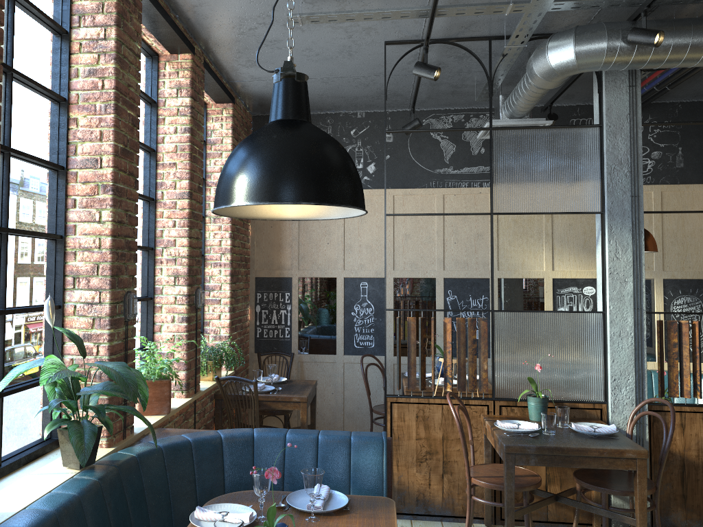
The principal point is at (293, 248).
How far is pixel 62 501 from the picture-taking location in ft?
7.27

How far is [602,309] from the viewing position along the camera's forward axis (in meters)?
4.05

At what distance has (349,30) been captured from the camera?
4.11m

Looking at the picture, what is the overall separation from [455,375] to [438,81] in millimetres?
2642

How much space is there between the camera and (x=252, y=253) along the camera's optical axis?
6.15 meters

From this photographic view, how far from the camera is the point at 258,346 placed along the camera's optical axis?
610 centimetres

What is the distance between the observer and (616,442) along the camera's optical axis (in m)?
3.39

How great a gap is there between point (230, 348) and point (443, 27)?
2.86m

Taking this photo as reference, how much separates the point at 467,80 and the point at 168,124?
259 cm

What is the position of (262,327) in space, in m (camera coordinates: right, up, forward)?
(-0.32, -0.80, 6.10)

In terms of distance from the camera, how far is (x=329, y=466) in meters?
3.09

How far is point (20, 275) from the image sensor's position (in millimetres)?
2684

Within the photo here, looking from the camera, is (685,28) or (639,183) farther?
(639,183)

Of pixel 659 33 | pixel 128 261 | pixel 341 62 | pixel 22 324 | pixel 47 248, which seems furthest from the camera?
pixel 341 62

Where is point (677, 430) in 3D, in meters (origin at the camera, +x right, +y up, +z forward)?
(2.49, -1.18, 3.92)

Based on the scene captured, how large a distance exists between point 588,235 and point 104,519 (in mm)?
4990

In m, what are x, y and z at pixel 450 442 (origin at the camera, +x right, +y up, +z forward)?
(1.07, -1.32, 4.11)

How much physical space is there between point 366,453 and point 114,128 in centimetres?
208

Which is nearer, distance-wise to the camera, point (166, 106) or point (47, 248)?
point (47, 248)

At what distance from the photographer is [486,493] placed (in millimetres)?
4005

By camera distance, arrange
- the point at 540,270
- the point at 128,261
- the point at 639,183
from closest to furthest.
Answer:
1. the point at 128,261
2. the point at 639,183
3. the point at 540,270

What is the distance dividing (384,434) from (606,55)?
2510 millimetres

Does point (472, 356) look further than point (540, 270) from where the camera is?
No
